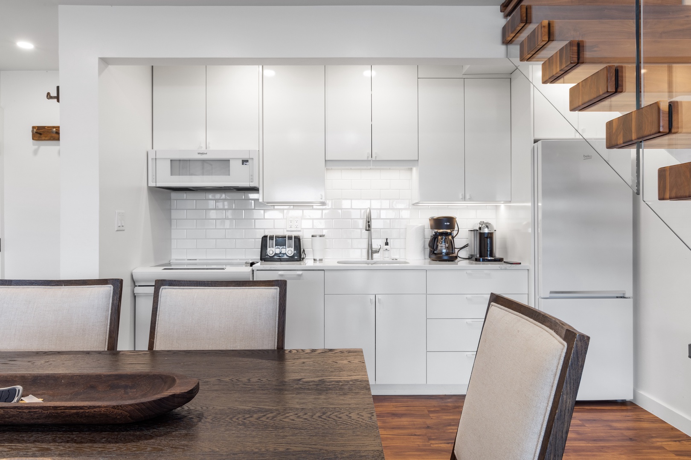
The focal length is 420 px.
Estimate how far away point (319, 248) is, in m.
3.31
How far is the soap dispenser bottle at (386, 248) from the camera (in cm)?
343.2
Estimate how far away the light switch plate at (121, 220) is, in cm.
257.6
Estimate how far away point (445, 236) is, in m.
3.17
